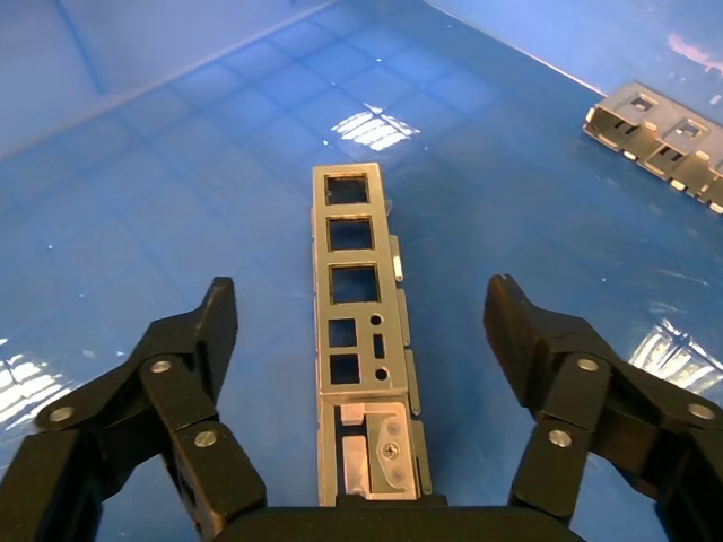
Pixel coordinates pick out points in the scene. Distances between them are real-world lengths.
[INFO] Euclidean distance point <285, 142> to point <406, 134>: 6 centimeters.
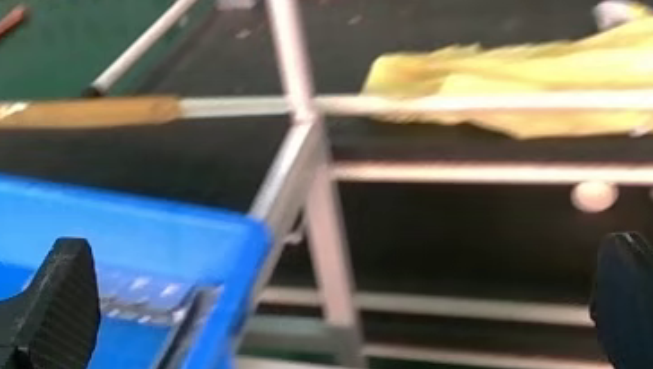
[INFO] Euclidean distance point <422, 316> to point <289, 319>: 46 centimeters.
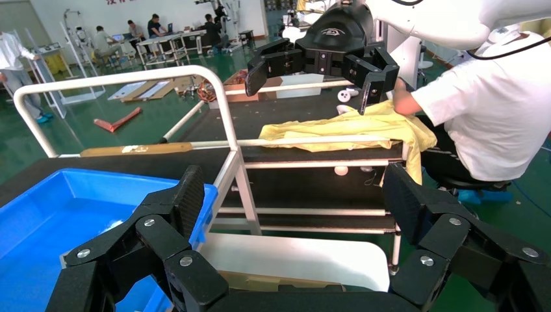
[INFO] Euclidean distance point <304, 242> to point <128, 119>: 404 centimeters.
